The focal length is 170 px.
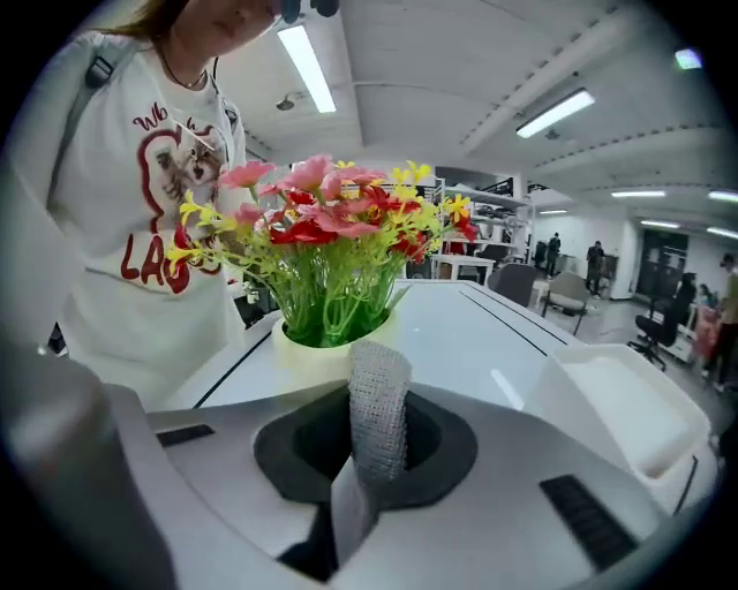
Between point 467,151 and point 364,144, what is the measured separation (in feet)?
6.648

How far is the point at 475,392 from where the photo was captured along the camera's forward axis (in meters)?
0.156

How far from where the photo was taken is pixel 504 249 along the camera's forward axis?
2.188 m

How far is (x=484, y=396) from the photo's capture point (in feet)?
0.484

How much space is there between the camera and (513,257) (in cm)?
287.6

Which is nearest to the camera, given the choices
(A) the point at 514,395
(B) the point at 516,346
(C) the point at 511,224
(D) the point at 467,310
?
(A) the point at 514,395

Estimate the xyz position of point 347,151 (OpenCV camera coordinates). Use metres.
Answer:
(-0.523, -3.082, 3.153)

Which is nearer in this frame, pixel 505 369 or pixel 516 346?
pixel 505 369

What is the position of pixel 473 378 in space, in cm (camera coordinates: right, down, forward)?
(12.1, 10.2, 17.8)

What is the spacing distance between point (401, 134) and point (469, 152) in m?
1.417

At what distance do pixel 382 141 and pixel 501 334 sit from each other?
3904 mm

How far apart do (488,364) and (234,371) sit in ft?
1.110

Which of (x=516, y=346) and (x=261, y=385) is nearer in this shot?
(x=261, y=385)

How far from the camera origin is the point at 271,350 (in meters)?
0.236

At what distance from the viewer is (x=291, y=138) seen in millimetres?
2460

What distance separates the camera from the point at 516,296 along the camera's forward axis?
128.7 cm

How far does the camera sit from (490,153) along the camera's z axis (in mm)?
2573

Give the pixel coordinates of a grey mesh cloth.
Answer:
(378, 405)
